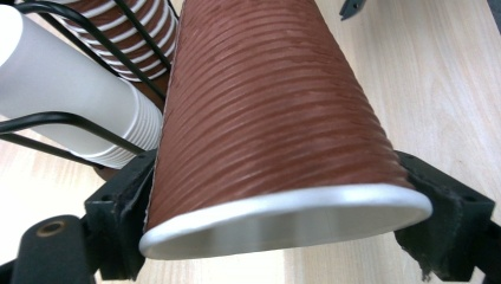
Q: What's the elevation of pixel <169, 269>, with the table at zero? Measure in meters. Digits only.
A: 0.000
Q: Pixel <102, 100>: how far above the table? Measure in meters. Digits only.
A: 0.088
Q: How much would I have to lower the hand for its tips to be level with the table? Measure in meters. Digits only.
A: 0.116
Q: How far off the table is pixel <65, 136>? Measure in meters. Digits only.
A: 0.088
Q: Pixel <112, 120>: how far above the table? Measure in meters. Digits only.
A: 0.074
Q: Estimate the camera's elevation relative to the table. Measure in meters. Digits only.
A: 0.225
